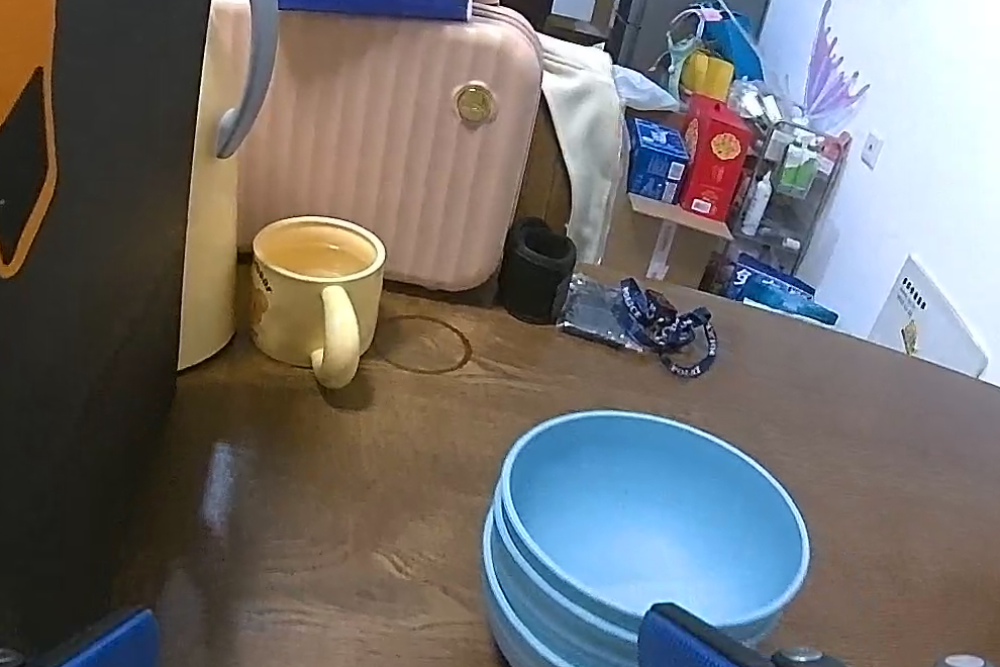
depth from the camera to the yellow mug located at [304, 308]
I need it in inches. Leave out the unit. 20.1
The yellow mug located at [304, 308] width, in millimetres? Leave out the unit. 91
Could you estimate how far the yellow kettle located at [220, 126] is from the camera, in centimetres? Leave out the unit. 42.0
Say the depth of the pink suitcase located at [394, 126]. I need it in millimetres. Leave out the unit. 541
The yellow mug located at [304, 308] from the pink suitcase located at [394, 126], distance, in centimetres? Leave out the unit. 16.1
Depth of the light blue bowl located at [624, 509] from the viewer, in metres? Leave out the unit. 0.410
